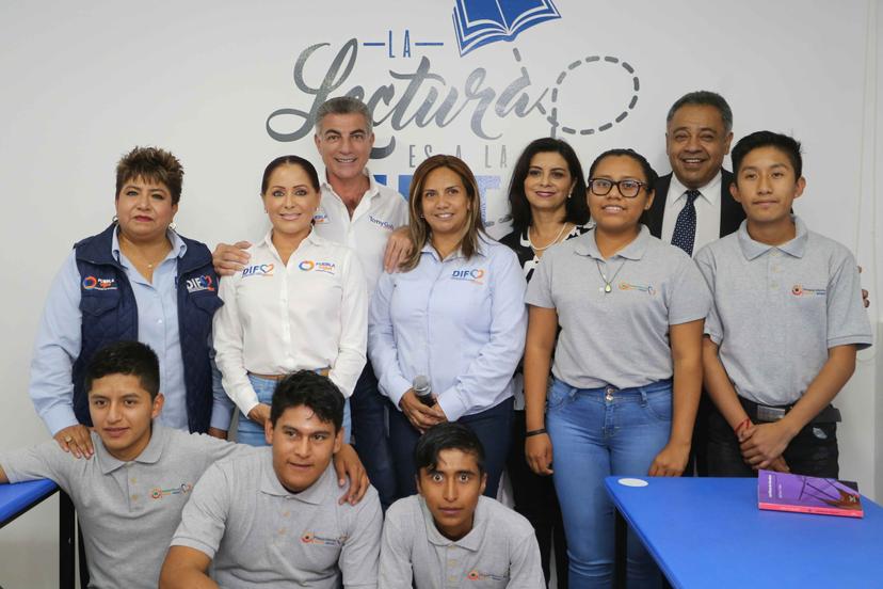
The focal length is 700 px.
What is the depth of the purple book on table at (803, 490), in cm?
181.2
